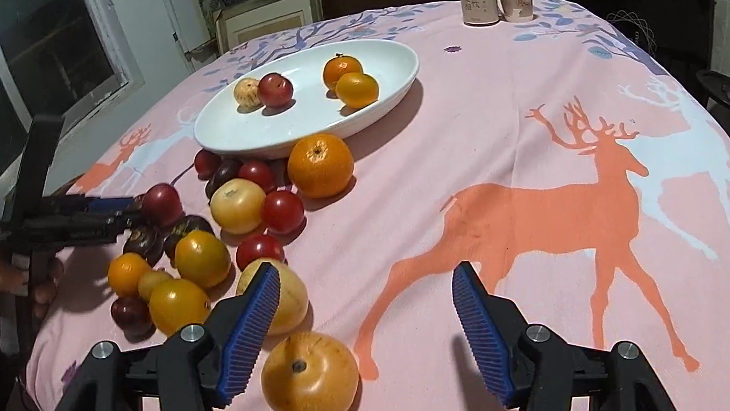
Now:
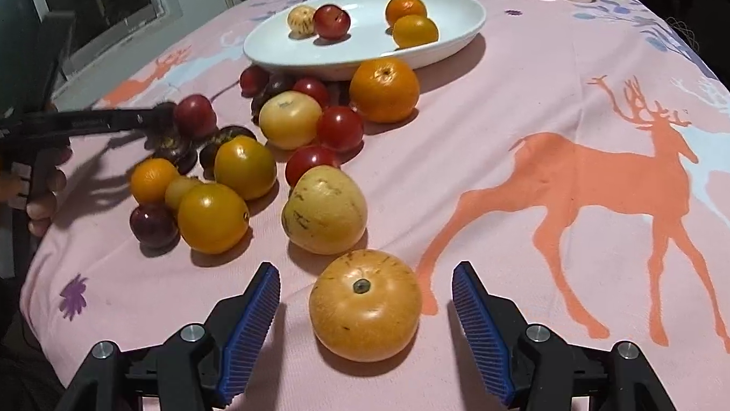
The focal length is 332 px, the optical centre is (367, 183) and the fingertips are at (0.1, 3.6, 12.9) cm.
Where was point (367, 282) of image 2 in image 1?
[303, 363]
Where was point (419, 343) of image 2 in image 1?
[363, 405]
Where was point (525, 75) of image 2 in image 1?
[461, 120]
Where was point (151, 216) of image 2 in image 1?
[129, 308]
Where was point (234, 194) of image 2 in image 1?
[194, 286]
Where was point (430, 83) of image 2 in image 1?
[369, 146]
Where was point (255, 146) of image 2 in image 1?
[208, 239]
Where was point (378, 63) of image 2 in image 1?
[310, 142]
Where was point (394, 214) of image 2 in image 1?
[335, 290]
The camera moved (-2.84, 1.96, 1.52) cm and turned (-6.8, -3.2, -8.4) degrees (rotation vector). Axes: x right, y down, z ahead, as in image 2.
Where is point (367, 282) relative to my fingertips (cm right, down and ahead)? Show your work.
In image 1: (303, 363)
Lens distortion: too large to triangulate
Depth ≈ 11.1 cm
Right of the camera = (x - centre x) * depth / focal length = (367 - 367) * 11.1 / 332 = 0.0 cm
Down from the camera = (y - centre y) * depth / focal length = (282 - 183) * 11.1 / 332 = 3.3 cm
From the fingertips = (right, down, depth) - fingertips = (0.0, 3.3, 11.1) - (0.1, 3.6, 12.9) = (-0.1, -0.3, -1.8) cm
Between the fingers? yes
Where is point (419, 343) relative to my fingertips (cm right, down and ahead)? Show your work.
In image 1: (363, 405)
Lens distortion: too large to triangulate
Depth ≈ 11.8 cm
Right of the camera ≈ 2.0 cm
Down from the camera ≈ 6.3 cm
From the fingertips = (right, down, depth) - fingertips = (2.0, 6.3, 11.8) - (0.1, 3.6, 12.9) = (1.9, 2.7, -1.1) cm
Between the fingers? no
